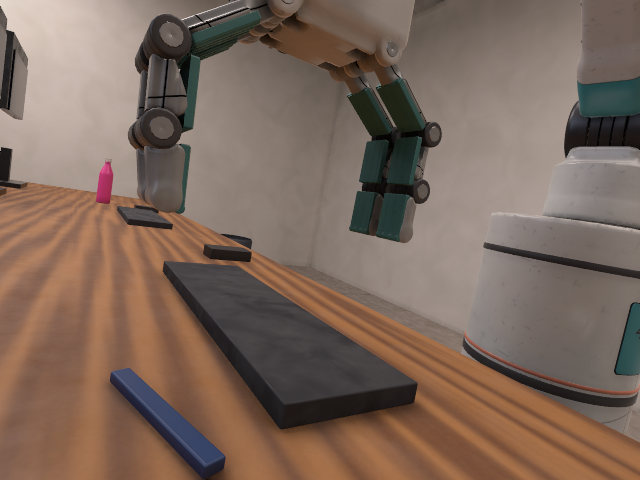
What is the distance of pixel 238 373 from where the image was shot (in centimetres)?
36.2

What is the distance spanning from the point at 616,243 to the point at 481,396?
0.36m

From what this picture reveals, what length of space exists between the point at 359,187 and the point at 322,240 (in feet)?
3.54

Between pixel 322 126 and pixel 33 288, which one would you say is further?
pixel 322 126

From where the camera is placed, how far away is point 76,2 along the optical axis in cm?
383.4

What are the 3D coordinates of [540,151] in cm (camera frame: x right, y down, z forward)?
(183.8, -73.8, 308.6)

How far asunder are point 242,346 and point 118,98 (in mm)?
4695

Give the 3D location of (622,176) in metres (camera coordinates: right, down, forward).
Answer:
(0.490, -0.103, 0.600)

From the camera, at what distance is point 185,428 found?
252mm

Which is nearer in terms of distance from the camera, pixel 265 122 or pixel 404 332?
pixel 404 332

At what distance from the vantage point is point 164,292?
0.59 meters

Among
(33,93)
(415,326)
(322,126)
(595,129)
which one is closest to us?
(595,129)

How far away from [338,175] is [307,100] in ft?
3.85

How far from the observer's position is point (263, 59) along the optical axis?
4.96 m

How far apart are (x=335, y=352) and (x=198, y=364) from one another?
5.61 inches

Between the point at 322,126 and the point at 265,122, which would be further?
the point at 322,126

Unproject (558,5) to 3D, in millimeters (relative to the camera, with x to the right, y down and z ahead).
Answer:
(1988, -1955, 3086)

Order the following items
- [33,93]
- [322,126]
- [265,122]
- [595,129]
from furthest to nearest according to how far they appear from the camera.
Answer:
[322,126], [265,122], [33,93], [595,129]

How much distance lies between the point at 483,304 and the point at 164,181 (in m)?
0.69

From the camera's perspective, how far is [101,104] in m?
4.09

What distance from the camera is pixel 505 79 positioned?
3416 millimetres

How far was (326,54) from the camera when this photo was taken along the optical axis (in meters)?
0.20

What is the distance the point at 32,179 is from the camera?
3.88 metres
